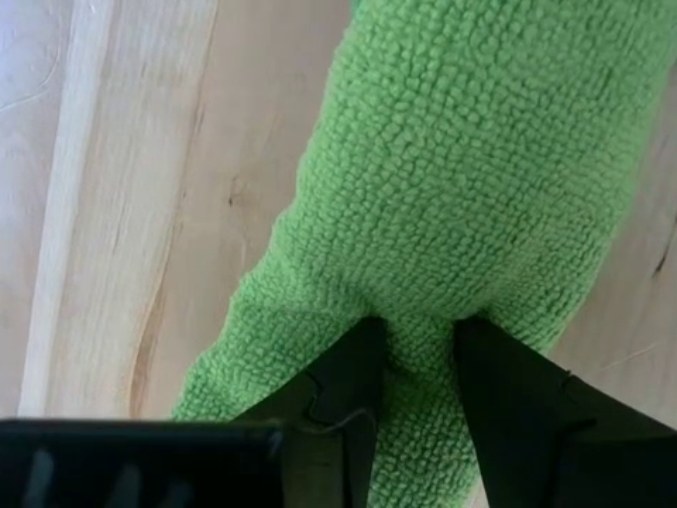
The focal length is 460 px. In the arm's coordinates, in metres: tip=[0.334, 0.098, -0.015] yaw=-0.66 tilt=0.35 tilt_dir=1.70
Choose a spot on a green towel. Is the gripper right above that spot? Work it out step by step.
Green towel: pixel (449, 220)
Going straight down, the gripper lands at: (421, 338)
Offset right in the picture ≈ 0.009 m
Offset up in the picture ≈ 0.028 m
Picture right, in the arm's axes = (cos(yaw), sin(yaw)) = (cos(-0.66), sin(-0.66)) = (0.790, -0.613)
Picture up, in the arm's axes = (-sin(yaw), cos(yaw)) = (0.613, 0.790)
Move = offset right × picture right + offset up × picture up = 0.009 × (0.790, -0.613) + 0.028 × (0.613, 0.790) = (0.024, 0.017) m
Target = tip + move = (0.334, 0.098) + (0.024, 0.017) = (0.358, 0.115) m
Distance to move = √(0.024² + 0.017²) = 0.029 m
Lined up (within 0.02 m)? 0.029 ≥ 0.02, so no
